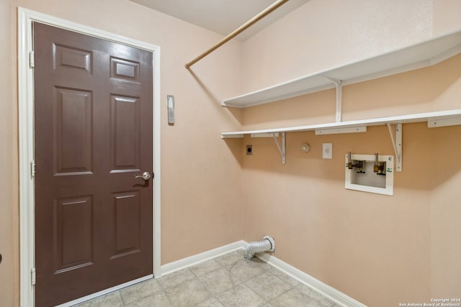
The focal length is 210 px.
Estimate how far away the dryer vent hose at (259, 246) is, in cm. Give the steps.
Edges: (243, 251), (275, 242)
True span ≈ 35.9 cm
Apparent span = √((275 − 243)² + (251 − 242)²) = 33 px
Distance from the camera = focal length × true span / apparent span = 210 × 35.9 / 33 = 228.5 cm
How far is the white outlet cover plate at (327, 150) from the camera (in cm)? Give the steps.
Edges: (327, 142), (327, 159)
True span ≈ 13.8 cm
Apparent span = 159 − 142 = 17 px
Distance from the camera = focal length × true span / apparent span = 210 × 13.8 / 17 = 170.5 cm
